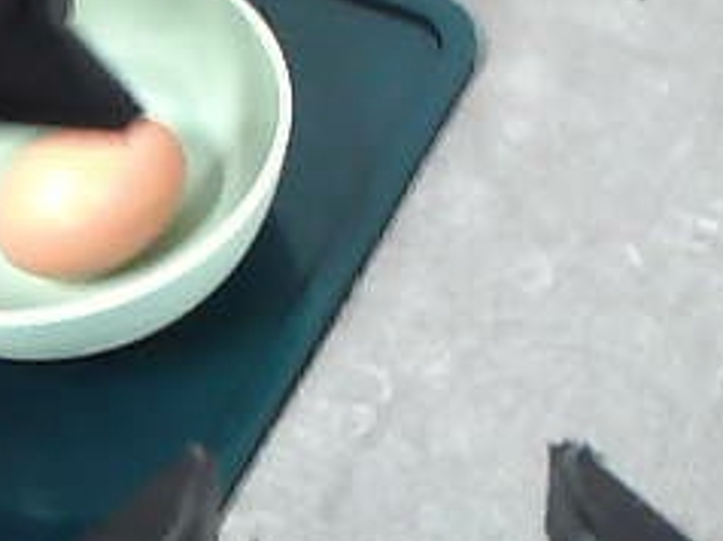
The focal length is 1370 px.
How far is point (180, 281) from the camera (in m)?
0.352
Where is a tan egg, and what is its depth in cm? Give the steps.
Position in the image: (86, 199)
Edge pixels: (79, 131), (99, 275)
Span in the image = sqrt((99 - 79)**2 + (275 - 131)**2) = 145 px
Actual span ~ 4.1 cm
Depth = focal length * actual span / span in the image = 1370 * 4.1 / 145 = 38.7 cm
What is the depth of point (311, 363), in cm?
40.0
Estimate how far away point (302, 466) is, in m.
0.381
